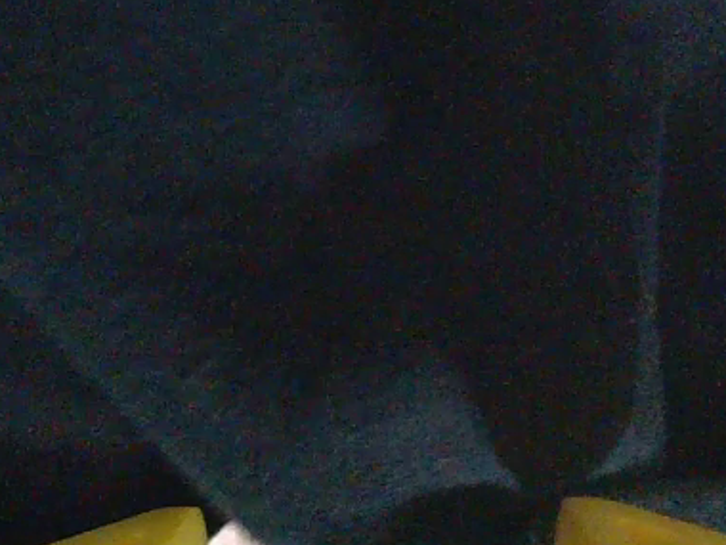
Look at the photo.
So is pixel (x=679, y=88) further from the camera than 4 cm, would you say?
yes
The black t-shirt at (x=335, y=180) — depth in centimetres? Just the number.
8.8
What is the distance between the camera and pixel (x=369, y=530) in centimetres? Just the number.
10.2
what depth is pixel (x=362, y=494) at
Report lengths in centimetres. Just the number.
10.1
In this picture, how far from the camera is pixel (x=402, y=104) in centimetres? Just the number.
8.4
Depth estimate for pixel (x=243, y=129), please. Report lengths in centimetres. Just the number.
8.6
